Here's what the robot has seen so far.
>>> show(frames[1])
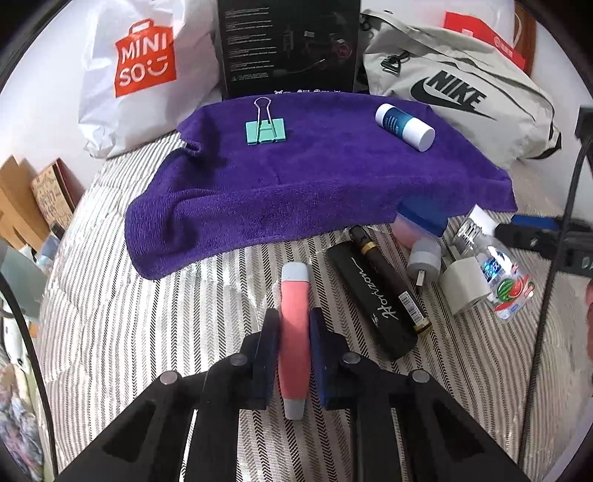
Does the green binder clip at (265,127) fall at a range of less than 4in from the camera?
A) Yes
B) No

B) No

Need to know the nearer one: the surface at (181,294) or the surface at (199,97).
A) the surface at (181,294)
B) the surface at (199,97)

A) the surface at (181,294)

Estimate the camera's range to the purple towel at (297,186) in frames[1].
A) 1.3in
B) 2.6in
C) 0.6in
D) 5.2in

D) 5.2in

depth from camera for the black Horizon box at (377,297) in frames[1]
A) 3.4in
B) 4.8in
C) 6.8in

B) 4.8in

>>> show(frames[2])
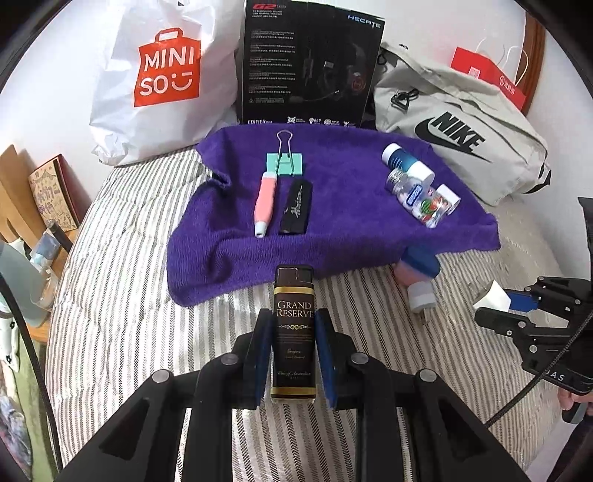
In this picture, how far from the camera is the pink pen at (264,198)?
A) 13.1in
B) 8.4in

B) 8.4in

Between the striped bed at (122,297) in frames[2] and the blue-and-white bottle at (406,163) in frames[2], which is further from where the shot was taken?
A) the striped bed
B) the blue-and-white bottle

B) the blue-and-white bottle

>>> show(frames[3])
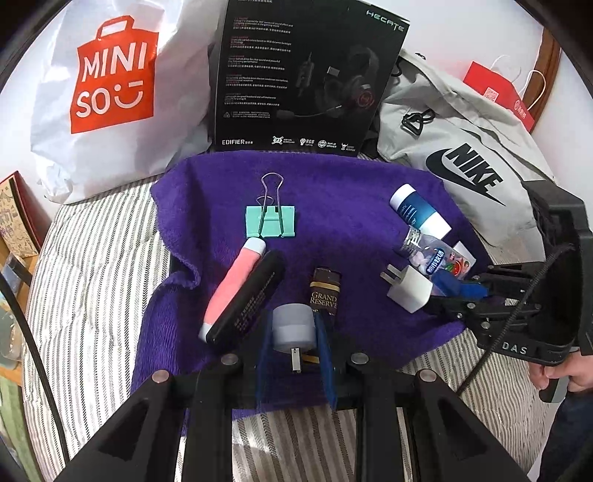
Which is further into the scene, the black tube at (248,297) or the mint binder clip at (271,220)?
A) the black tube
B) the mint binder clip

B) the mint binder clip

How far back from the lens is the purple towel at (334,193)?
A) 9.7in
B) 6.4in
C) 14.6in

A) 9.7in

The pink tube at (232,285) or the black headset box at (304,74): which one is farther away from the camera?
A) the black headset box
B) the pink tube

A) the black headset box

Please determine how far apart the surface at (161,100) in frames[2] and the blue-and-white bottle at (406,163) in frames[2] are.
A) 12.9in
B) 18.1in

A) 12.9in

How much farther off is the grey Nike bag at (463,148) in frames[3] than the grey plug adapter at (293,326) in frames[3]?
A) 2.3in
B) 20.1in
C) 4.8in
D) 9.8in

C) 4.8in

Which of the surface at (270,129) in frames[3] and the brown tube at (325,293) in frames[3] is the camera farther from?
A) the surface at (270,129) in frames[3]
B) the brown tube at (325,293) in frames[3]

A) the surface at (270,129) in frames[3]

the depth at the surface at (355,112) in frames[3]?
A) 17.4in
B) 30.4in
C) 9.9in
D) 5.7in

C) 9.9in

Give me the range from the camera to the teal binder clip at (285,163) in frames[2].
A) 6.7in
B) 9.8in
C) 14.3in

B) 9.8in

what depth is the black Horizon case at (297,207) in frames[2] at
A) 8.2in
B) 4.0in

A) 8.2in

